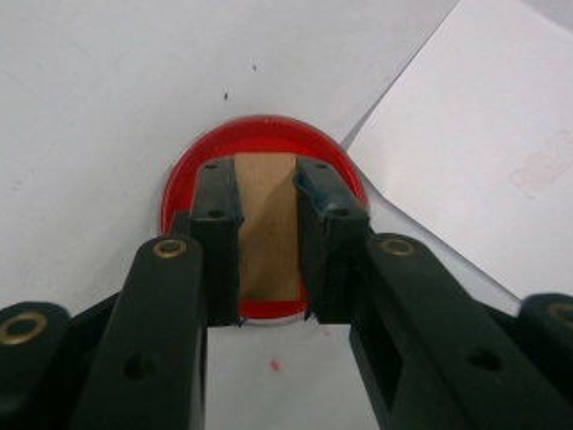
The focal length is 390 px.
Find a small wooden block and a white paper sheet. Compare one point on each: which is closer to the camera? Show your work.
Small wooden block: at (269, 273), depth ≈ 10.2 cm
White paper sheet: at (486, 147), depth ≈ 15.8 cm
Compare the depths: 10.2 < 15.8
Closer: small wooden block
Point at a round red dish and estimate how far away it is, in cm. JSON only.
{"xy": [264, 133], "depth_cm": 15.1}
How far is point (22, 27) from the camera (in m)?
0.179
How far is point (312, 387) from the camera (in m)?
0.147
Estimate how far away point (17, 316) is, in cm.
6.3
